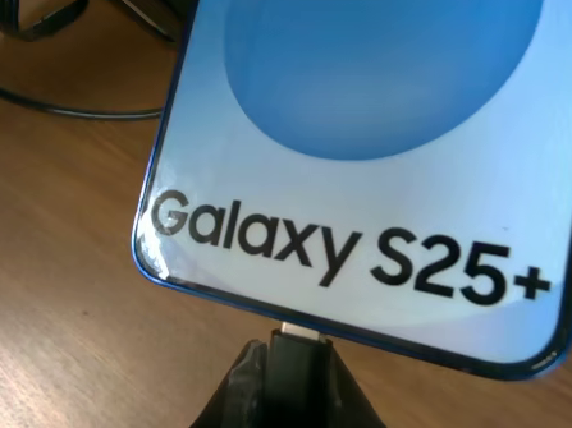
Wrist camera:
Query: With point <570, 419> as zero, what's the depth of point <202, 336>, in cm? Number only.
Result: 8.5
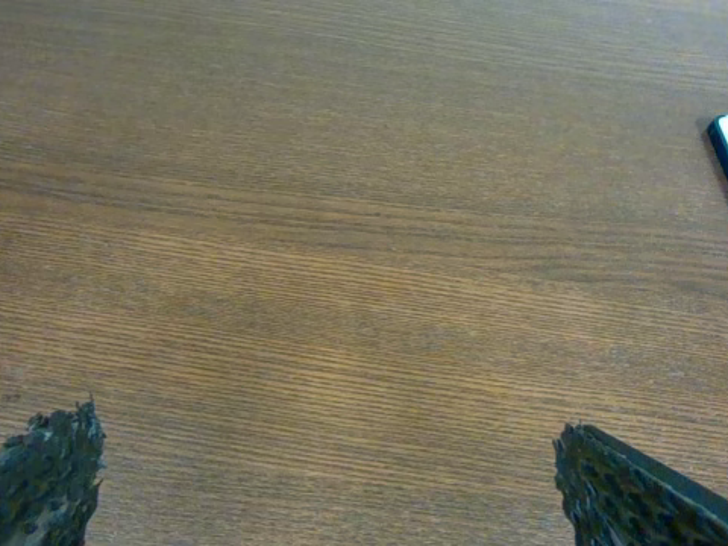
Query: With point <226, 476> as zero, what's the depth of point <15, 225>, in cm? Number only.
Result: 4.7
